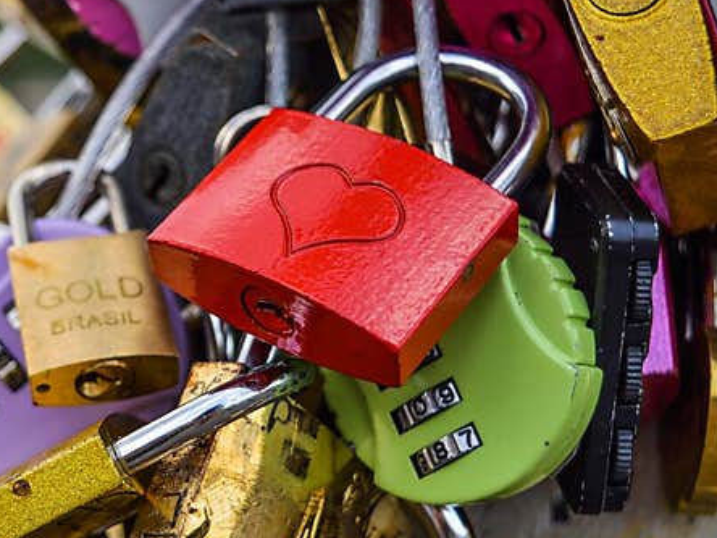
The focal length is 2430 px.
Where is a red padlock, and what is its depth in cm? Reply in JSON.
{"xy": [351, 226], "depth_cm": 32.7}
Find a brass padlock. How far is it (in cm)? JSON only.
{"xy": [638, 21], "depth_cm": 33.8}
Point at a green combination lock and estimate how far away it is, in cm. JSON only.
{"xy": [483, 390], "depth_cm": 33.6}
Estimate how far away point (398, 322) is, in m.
0.32
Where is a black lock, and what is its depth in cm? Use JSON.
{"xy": [616, 320], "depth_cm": 33.2}
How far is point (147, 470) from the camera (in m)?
0.35
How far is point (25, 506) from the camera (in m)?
0.34
